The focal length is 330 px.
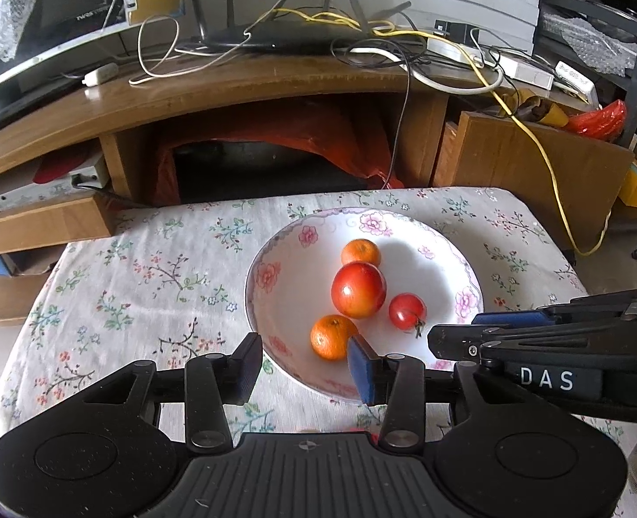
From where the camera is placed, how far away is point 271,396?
213mm

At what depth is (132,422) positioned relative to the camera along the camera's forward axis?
58 millimetres

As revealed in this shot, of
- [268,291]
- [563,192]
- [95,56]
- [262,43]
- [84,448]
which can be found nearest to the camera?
[84,448]

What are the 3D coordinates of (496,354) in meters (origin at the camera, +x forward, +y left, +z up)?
(0.108, -0.068, -0.036)

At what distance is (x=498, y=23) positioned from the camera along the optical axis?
21.03 inches

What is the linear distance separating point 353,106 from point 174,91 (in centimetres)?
33.7

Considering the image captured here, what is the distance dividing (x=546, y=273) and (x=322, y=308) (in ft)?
0.79

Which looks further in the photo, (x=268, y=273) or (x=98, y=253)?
(x=98, y=253)

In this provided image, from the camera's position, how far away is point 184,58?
402 mm

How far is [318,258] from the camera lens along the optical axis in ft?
0.95

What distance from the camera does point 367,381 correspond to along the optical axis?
104mm

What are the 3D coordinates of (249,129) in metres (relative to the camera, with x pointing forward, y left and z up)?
(0.391, 0.087, 0.166)

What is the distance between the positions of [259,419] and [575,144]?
528mm

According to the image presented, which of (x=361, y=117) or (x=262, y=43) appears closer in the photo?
(x=262, y=43)

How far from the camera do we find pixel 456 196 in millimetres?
370

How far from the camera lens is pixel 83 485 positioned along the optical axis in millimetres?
37

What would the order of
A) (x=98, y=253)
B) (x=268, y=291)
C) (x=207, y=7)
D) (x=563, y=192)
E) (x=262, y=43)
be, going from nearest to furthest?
(x=268, y=291), (x=98, y=253), (x=262, y=43), (x=563, y=192), (x=207, y=7)

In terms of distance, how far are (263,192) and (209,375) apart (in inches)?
13.96

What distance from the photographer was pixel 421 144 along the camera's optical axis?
458 mm

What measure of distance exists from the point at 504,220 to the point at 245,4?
0.57 metres

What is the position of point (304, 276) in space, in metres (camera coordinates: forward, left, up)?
(0.277, 0.012, -0.014)

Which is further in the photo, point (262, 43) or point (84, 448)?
point (262, 43)

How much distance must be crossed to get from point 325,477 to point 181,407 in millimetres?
190
